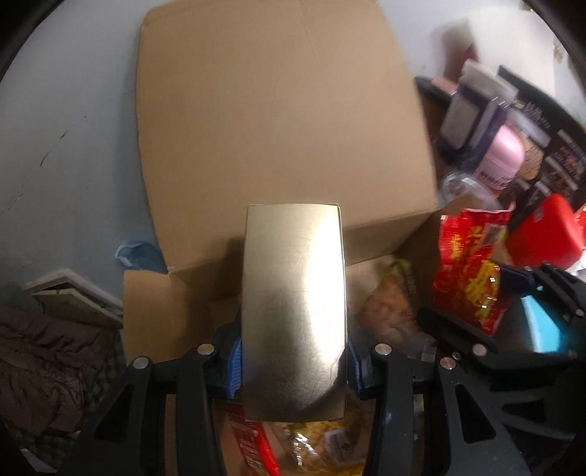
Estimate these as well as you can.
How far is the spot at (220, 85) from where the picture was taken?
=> 0.12 m.
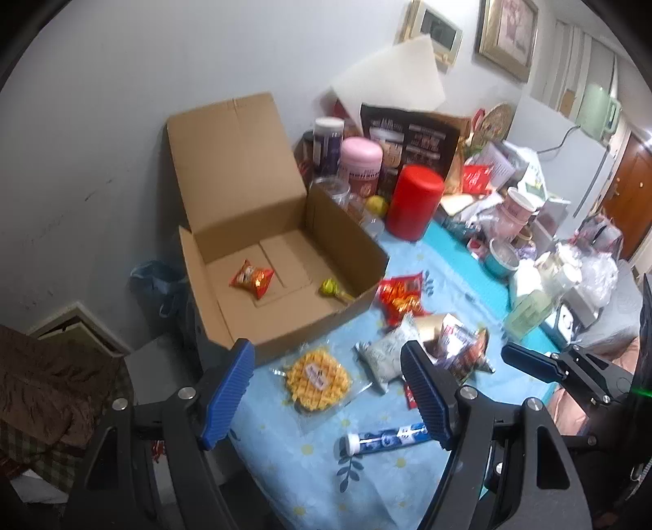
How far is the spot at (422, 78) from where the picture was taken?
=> 0.50 m.
